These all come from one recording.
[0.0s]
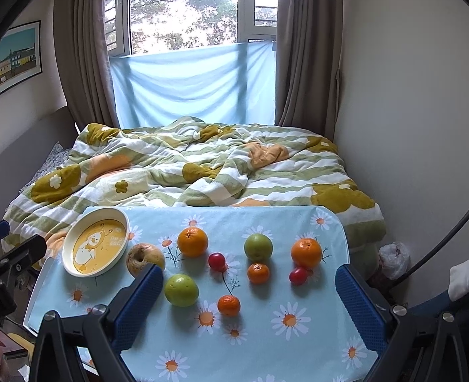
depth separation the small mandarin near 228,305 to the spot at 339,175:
517 millimetres
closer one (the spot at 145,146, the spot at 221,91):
The spot at 145,146
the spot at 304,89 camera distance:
1239 millimetres
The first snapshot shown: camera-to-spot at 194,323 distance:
272 millimetres
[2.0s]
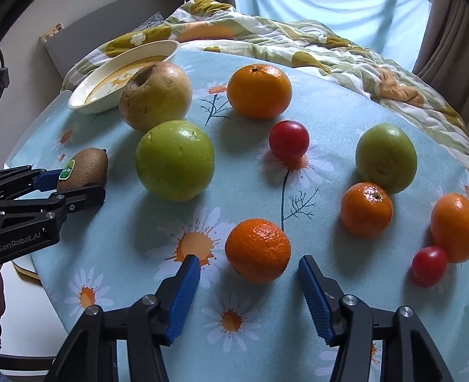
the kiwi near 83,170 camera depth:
136 millimetres
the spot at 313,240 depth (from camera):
122 millimetres
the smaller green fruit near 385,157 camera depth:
108 millimetres
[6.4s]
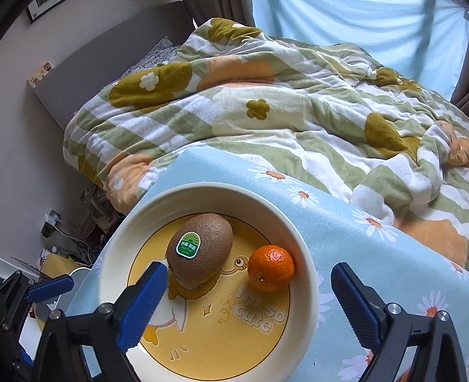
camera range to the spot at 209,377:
118 millimetres
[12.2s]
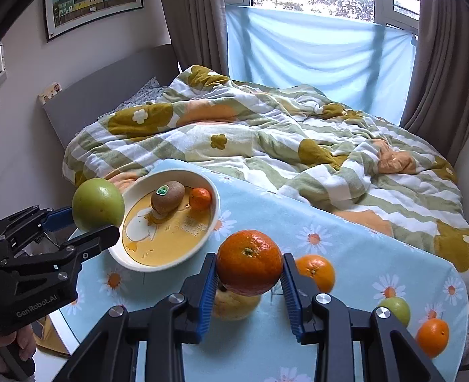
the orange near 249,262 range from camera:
93 millimetres
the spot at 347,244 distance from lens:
264 millimetres
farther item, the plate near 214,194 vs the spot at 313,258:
The plate near 214,194
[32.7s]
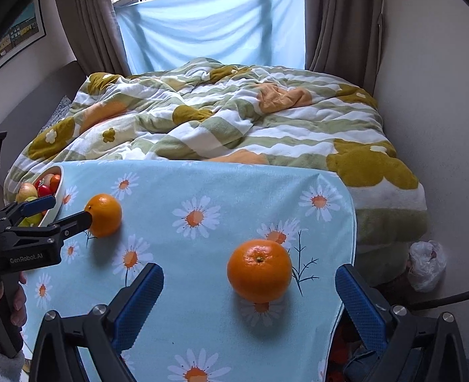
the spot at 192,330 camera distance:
162 millimetres
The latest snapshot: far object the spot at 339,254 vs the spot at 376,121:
The spot at 376,121
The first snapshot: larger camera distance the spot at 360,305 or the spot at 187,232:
The spot at 187,232
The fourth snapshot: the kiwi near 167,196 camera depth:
313 millimetres
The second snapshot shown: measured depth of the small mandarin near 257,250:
92 millimetres
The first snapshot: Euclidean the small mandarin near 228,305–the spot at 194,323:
70 millimetres
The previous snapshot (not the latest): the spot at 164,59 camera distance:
1289 millimetres
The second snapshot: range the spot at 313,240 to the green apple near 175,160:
96 millimetres
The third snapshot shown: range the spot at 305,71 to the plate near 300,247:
671 millimetres
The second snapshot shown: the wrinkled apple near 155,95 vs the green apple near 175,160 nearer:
The green apple
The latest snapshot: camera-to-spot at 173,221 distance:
242 millimetres
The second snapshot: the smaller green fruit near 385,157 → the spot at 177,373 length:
194 millimetres
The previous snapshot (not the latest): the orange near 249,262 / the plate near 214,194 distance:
225 millimetres
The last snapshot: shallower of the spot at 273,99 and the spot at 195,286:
The spot at 195,286
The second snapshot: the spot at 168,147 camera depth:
110 millimetres
